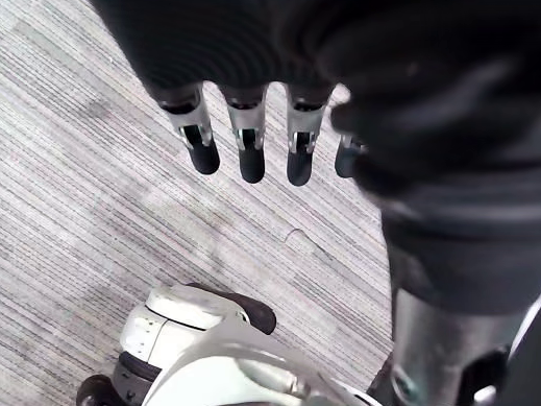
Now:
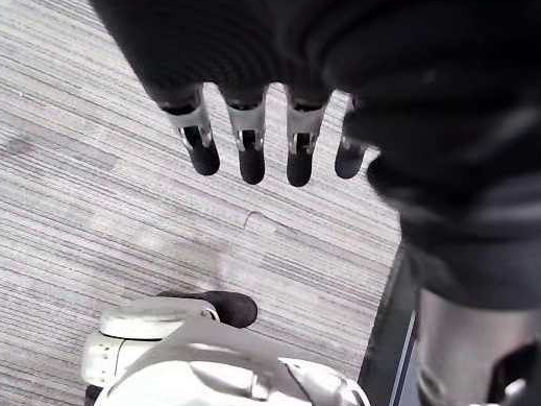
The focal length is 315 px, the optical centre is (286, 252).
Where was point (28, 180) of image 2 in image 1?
[98, 145]
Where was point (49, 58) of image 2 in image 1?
hidden
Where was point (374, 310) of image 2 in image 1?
[386, 354]
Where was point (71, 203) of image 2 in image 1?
[132, 177]
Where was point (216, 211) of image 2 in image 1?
[262, 219]
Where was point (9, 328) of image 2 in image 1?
[46, 279]
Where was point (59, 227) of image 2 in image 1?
[116, 197]
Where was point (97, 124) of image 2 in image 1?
hidden
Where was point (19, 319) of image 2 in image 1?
[57, 273]
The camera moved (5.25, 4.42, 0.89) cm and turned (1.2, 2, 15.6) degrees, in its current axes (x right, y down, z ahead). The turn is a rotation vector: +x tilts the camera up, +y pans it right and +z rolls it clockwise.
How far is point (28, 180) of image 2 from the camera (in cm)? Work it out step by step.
Same point in image 1: (98, 145)
Lens distortion: small
Corrected for the turn = (98, 145) rotated by (-1.2, -2, -15.6) degrees = (62, 207)
Disparity in x = 62 − 28 = 34 px
Pixels from centre = 62 − 286 = -224 px
Depth = (focal length × move right − pixels from centre × move ahead) ÷ disparity = (315 × 5.25 − (-224) × 0.89) ÷ 34 = (1653.75 − (-199.36)) ÷ 34 = 1853.11 ÷ 34 = 54.5 cm
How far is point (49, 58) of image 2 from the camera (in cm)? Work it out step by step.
Same point in image 1: hidden, so can't triangulate
Depth by eye ≈ 56.8 cm
